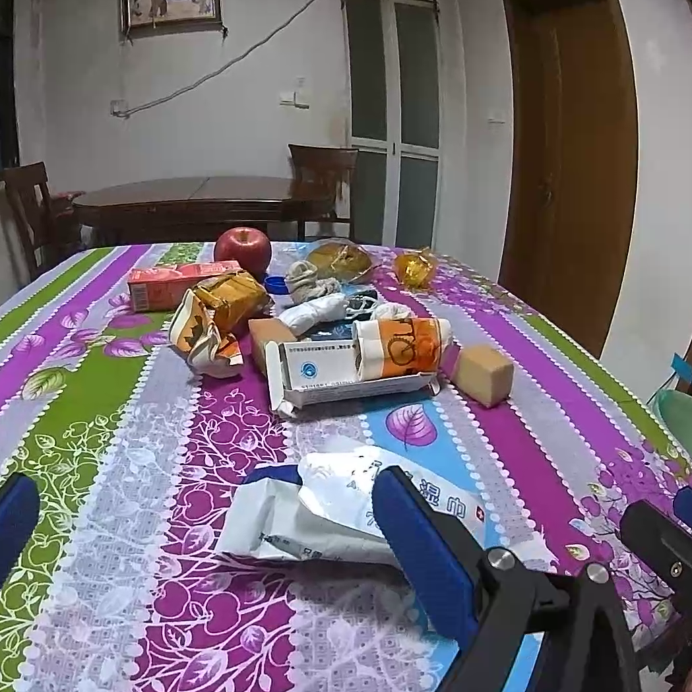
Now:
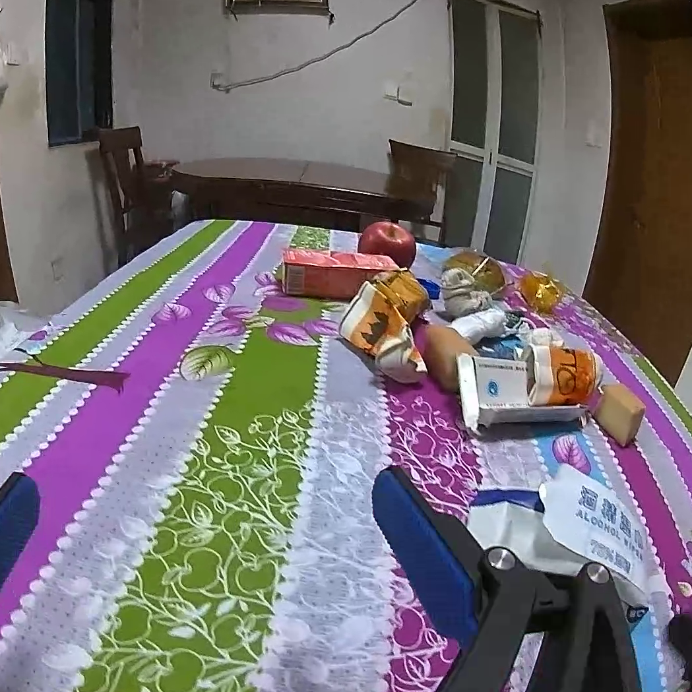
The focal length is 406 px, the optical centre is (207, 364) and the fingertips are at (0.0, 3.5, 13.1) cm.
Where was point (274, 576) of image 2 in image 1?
[58, 552]
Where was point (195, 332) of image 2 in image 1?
[43, 357]
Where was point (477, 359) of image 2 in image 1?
[288, 344]
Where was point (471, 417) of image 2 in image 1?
[277, 401]
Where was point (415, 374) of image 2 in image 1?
[232, 368]
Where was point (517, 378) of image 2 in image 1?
[342, 357]
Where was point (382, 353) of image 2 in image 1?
[193, 353]
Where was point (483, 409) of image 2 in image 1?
[292, 392]
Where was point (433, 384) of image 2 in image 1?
[254, 375]
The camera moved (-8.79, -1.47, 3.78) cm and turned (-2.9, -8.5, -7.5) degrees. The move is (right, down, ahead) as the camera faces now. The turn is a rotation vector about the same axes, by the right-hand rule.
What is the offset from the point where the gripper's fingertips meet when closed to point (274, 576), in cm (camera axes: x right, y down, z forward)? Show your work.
Match in image 1: (58, 552)
Lens distortion: too large to triangulate
Estimated depth ≈ 15.5 cm
Right of the camera ≈ 2.9 cm
Down from the camera ≈ 9.1 cm
From the fingertips = (right, down, depth) - fingertips = (2.9, 9.1, 15.5) - (0.0, 3.5, 13.1) = (2.9, 5.6, 2.4) cm
Between the fingers? no
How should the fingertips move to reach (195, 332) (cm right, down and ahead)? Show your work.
Match in image 1: (43, 357)
Lens distortion: too large to triangulate
Estimated depth ≈ 34.6 cm
Right of the camera = (x - centre x) * depth / focal length = (195 - 207) * 34.6 / 406 = -1.0 cm
Down from the camera = (y - centre y) * depth / focal length = (332 - 364) * 34.6 / 406 = -2.7 cm
From the fingertips = (right, down, depth) - fingertips = (-1.0, -2.7, 34.6) - (0.0, 3.5, 13.1) = (-1.0, -6.2, 21.5) cm
Between the fingers? no
